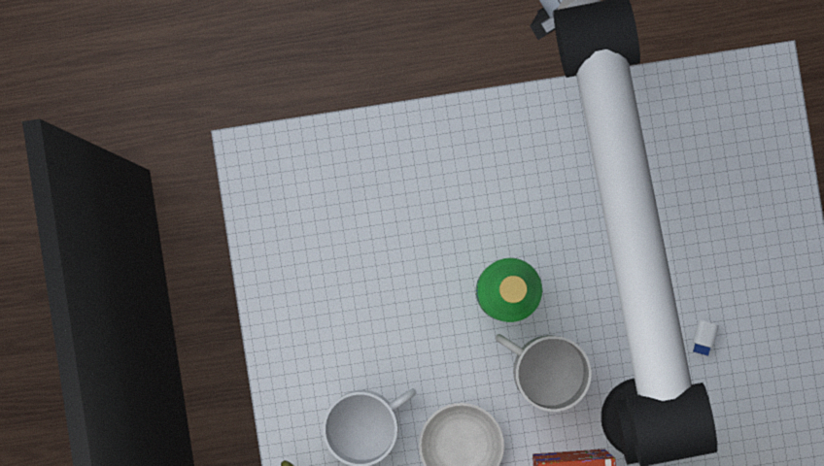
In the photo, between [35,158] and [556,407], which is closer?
[35,158]

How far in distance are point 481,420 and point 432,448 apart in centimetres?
7.0

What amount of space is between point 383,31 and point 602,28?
101.8 cm

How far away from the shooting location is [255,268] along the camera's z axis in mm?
2868

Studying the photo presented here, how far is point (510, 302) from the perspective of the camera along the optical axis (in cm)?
256.9

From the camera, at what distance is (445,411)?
2.839 meters

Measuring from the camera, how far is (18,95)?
348.6 centimetres

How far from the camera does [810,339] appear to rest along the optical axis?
2856mm

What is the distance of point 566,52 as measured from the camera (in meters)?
2.501

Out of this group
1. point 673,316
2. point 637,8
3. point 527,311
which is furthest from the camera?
point 637,8

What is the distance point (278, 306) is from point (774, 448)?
64.7 cm

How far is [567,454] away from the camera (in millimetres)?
2790

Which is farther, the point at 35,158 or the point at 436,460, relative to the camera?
the point at 436,460

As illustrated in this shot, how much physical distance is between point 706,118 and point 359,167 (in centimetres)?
44.2

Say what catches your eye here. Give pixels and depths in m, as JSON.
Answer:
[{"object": "bowl", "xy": [461, 438], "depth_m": 2.853}, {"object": "bottle", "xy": [509, 289], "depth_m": 2.562}]

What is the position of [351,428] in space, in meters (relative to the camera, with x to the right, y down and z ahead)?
(-0.076, 0.245, 2.856)

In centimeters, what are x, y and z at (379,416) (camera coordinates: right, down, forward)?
(-4.1, 22.9, 285.6)

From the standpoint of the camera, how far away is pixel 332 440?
2.855 m
